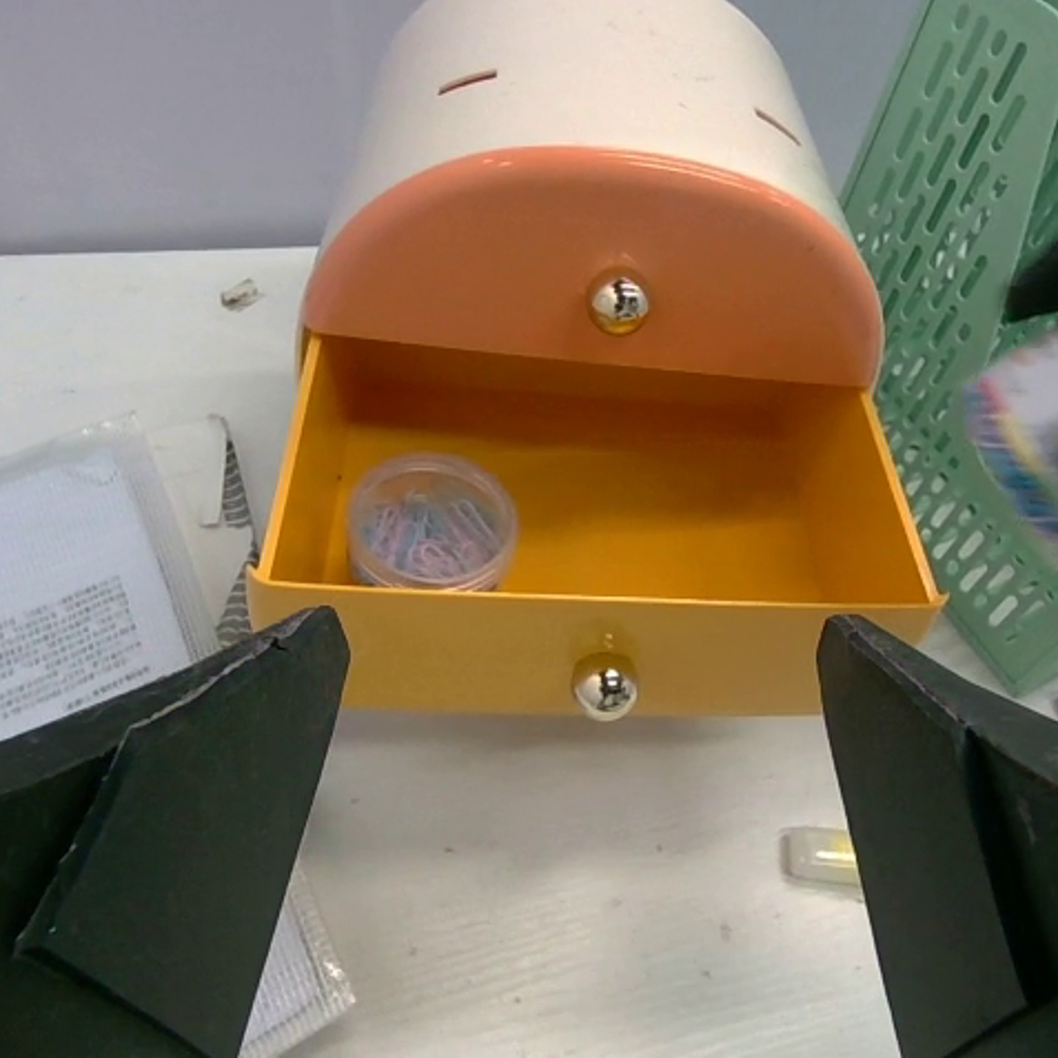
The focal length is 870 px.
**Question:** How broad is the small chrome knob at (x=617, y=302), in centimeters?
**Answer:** 2 centimeters.

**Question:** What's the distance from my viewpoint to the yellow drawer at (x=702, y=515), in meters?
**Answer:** 0.39 meters.

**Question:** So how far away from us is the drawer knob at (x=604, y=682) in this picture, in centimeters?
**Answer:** 29 centimeters.

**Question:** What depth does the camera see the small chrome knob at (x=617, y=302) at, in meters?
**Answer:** 0.29 meters.

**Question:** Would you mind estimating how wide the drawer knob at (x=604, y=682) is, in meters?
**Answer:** 0.02 meters.

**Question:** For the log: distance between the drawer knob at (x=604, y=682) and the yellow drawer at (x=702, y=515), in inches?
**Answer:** 5 inches.

